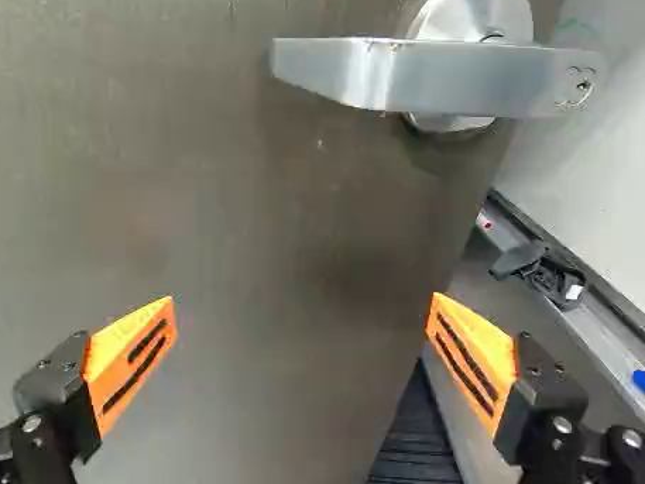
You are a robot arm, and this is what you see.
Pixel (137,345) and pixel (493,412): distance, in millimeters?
They're about 147 millimeters apart.
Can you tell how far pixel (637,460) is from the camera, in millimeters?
That's 102 millimeters.
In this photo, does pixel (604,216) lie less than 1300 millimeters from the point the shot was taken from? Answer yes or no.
yes
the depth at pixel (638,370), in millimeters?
Estimated at 475 millimeters.
